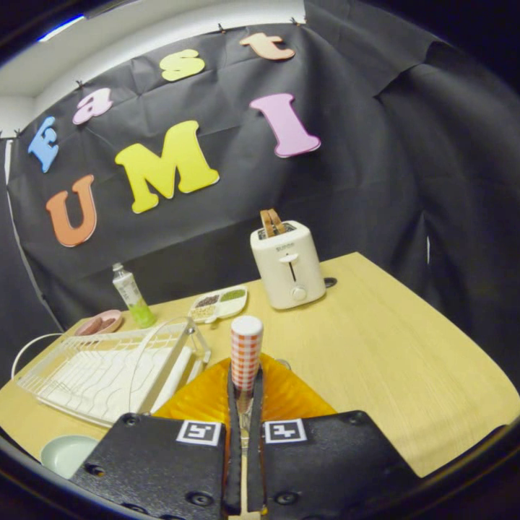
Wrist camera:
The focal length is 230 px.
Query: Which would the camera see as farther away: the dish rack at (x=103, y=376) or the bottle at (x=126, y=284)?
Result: the bottle
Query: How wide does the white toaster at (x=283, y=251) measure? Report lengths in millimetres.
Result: 117 mm
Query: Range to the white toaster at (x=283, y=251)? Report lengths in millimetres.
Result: 424 mm
